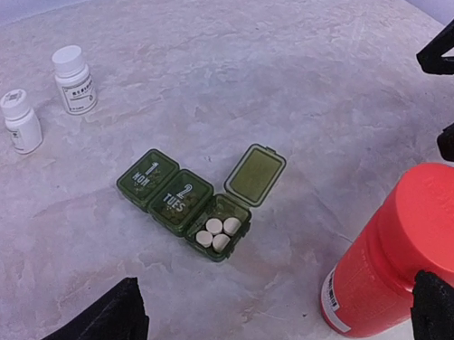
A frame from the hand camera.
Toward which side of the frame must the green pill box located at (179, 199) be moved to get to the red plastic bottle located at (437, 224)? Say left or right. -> Right
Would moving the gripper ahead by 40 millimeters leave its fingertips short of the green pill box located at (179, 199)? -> Yes
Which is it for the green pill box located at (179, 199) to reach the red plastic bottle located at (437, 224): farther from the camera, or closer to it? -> Closer
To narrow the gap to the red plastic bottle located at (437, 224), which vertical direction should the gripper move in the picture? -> Up
